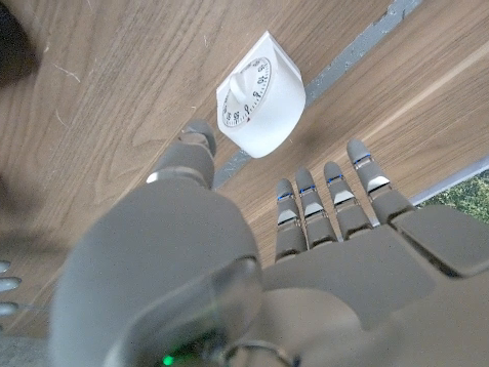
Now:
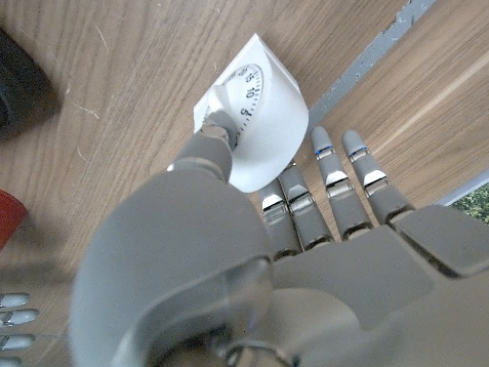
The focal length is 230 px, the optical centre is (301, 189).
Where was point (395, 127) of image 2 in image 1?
[380, 119]
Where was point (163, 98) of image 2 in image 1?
[149, 68]
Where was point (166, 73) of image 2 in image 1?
[153, 41]
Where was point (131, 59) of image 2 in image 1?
[117, 23]
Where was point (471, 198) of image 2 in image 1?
[446, 194]
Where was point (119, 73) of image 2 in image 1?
[103, 36]
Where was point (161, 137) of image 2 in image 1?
[146, 108]
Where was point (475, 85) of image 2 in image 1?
[458, 85]
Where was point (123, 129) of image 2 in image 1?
[106, 96]
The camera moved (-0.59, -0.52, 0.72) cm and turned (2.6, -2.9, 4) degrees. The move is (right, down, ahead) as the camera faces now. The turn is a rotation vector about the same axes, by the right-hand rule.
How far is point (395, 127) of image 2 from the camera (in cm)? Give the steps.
In image 1: (380, 119)
Lens distortion: small, but non-square pixels can throw off triangulation
Estimated depth ≈ 28.7 cm
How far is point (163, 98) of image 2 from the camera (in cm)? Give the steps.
In image 1: (149, 68)
Lens distortion: small, but non-square pixels can throw off triangulation
Estimated depth ≈ 22.9 cm
